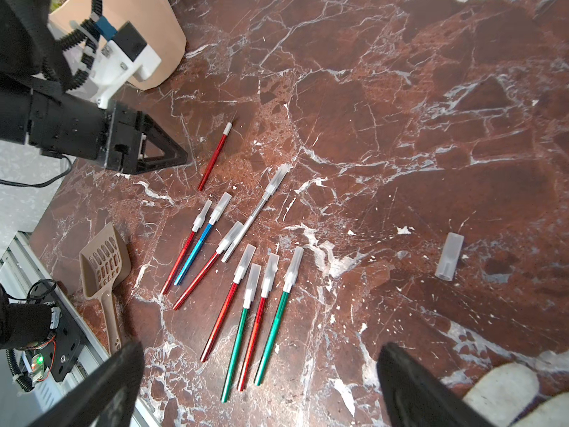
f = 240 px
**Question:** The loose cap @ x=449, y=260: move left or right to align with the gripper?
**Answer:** Left

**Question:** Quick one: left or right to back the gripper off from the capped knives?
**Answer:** Left

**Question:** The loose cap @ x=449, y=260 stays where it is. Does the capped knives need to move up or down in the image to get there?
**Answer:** Up

